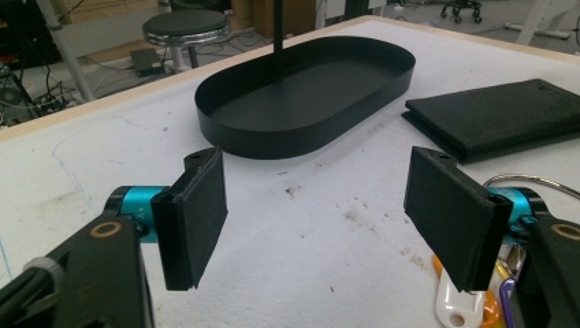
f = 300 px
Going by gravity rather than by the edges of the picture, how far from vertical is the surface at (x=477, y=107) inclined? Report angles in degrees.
88 deg.
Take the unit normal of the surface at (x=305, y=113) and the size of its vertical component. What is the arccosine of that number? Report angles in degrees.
1 deg.
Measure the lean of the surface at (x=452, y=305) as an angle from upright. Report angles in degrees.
88 deg.
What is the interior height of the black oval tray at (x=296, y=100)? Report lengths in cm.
3 cm.
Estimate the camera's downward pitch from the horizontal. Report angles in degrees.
39 deg.
